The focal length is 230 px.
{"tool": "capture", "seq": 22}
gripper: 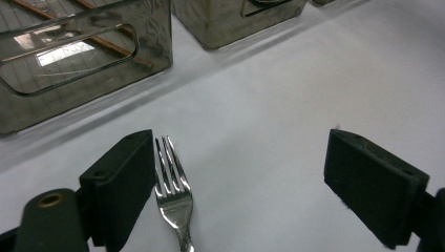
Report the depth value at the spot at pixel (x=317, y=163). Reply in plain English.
19.1 cm from the camera.
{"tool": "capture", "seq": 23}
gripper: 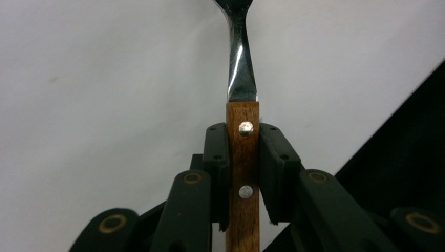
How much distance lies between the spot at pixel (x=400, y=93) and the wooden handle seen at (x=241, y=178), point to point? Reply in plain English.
It's about 14.1 cm.
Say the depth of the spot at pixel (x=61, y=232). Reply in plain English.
Maybe 11.5 cm.
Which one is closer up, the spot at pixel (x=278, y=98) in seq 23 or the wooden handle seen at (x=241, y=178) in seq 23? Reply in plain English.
The wooden handle seen at (x=241, y=178) in seq 23 sits closer.
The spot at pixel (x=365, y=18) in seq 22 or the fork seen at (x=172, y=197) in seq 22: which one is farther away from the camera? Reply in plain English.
The spot at pixel (x=365, y=18) in seq 22 is the farther one.
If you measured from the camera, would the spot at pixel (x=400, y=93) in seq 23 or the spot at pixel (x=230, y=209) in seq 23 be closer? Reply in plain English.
That's the spot at pixel (x=230, y=209) in seq 23.
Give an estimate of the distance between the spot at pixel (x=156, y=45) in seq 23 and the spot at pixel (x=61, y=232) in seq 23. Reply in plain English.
My estimate is 11.0 cm.
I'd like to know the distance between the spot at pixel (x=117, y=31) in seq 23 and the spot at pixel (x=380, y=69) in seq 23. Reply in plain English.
Best guess: 16.7 cm.
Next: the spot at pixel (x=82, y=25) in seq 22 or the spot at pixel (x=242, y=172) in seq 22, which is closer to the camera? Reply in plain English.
The spot at pixel (x=82, y=25) in seq 22 is in front.
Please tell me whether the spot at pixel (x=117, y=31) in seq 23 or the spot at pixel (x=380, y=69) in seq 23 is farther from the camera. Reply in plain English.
The spot at pixel (x=380, y=69) in seq 23 sits farther back.
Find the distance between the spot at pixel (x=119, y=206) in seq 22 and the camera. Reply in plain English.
Around 6.8 cm.
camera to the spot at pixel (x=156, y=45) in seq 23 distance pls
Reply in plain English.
12.8 cm.
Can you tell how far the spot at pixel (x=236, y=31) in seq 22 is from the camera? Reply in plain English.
Estimated at 23.4 cm.
